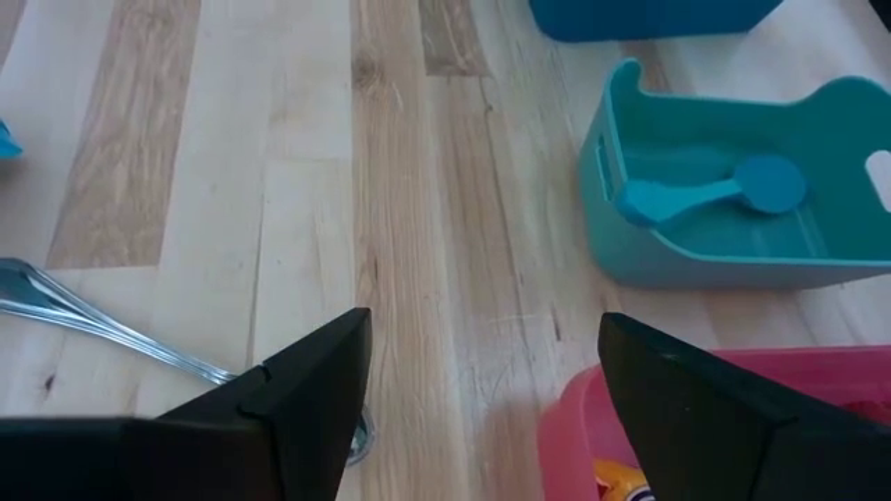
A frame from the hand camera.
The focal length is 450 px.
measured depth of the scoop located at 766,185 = 250 mm.
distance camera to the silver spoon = 188 mm.
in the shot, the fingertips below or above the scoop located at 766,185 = Below.
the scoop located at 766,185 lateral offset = Right by 167 mm.
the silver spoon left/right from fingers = Left by 183 mm.
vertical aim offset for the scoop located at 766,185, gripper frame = Up by 2 mm.
